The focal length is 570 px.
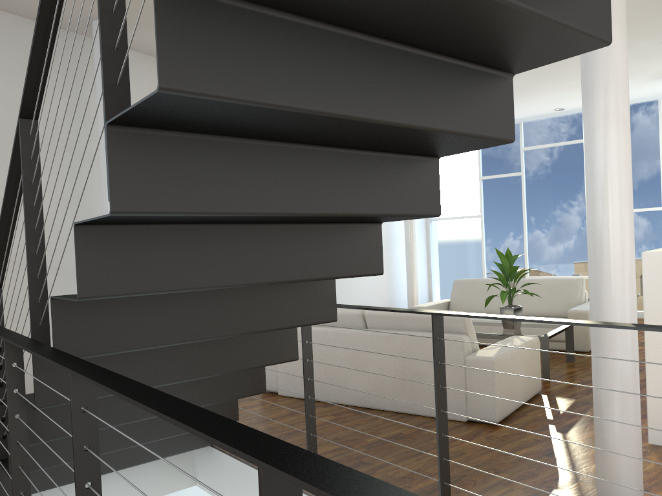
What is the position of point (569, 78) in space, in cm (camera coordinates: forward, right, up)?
(528, 220, 170)

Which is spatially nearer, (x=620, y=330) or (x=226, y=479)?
(x=620, y=330)

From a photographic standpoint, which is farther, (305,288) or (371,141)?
(305,288)

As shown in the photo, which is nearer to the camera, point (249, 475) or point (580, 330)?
point (249, 475)

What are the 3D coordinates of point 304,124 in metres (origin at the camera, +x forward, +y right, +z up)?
(1.12, -0.05, 0.27)

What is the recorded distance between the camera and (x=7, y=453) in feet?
7.33

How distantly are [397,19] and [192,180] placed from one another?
50 centimetres

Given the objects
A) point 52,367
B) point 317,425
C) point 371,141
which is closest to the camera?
point 371,141

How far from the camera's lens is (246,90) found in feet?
3.11

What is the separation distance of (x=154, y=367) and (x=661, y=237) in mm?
6176

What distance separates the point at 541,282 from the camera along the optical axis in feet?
17.6

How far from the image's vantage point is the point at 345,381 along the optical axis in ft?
11.0

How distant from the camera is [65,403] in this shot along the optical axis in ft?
5.51

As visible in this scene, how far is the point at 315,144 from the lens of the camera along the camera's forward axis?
1331 mm

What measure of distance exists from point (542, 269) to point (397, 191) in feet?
19.9

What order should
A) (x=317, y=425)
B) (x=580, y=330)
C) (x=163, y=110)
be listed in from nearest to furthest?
(x=163, y=110) → (x=317, y=425) → (x=580, y=330)

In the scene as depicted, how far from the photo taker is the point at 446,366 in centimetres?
298

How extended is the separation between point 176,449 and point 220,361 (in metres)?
0.91

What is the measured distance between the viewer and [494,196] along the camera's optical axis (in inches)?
290

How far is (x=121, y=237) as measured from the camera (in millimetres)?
1301

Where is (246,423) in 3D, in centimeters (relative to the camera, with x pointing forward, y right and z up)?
(309, -46, -87)

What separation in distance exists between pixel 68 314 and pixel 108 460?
128 centimetres

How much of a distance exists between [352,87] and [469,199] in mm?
6734
